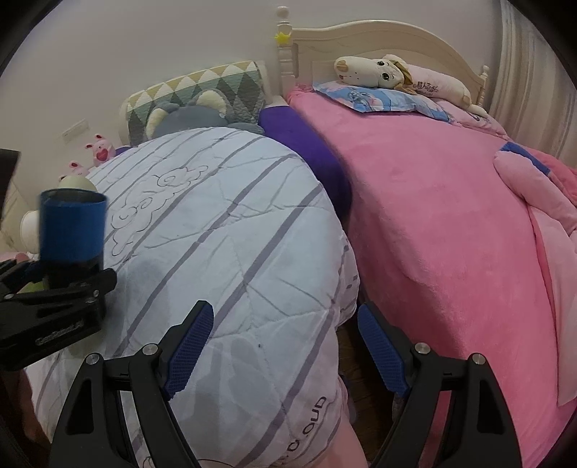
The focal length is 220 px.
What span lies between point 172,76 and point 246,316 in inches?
47.41

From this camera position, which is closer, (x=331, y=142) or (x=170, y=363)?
(x=170, y=363)

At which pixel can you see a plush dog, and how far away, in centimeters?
(390, 72), 73.0 centimeters

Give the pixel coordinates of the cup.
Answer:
[72,230]

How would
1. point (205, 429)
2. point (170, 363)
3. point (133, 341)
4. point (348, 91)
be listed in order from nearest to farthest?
1. point (170, 363)
2. point (205, 429)
3. point (133, 341)
4. point (348, 91)

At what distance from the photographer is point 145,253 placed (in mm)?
181

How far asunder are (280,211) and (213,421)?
0.173 metres

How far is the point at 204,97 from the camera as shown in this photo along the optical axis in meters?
0.704

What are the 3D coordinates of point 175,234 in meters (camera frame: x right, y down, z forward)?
(-0.102, -0.012, 0.192)

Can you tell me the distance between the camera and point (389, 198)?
44.4 cm

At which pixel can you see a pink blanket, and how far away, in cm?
(451, 216), 38.9 cm

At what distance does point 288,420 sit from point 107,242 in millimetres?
253

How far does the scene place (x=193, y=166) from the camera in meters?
0.267

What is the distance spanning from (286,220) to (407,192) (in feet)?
1.280

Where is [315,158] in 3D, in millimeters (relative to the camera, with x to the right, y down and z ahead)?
(81, -231, 551)

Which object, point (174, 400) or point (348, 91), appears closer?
point (174, 400)

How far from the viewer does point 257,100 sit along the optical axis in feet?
2.680

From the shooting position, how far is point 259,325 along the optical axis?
136 millimetres

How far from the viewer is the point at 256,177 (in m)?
0.234

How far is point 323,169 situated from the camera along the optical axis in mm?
543
